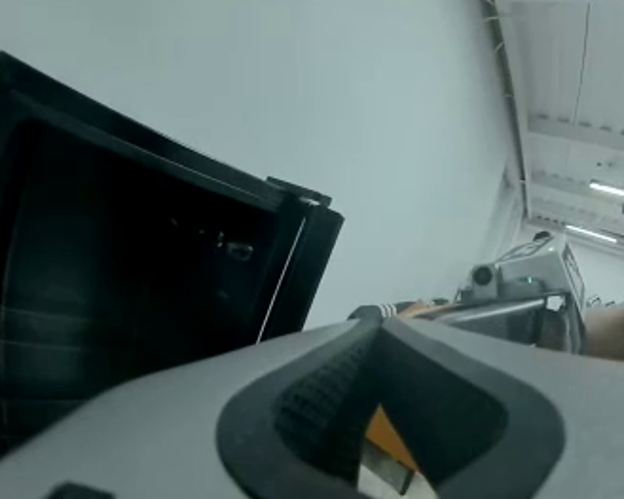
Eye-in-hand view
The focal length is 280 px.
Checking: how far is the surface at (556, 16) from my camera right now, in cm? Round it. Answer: Approximately 93 cm.
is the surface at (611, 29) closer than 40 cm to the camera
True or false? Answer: False.
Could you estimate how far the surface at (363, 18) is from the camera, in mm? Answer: The camera is 736 mm from the surface at (363, 18).
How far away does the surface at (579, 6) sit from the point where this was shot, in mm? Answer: Roughly 777 mm from the viewpoint.
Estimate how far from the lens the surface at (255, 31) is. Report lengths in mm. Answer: About 581 mm from the camera.
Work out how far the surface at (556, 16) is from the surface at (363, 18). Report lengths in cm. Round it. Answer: My estimate is 144 cm.
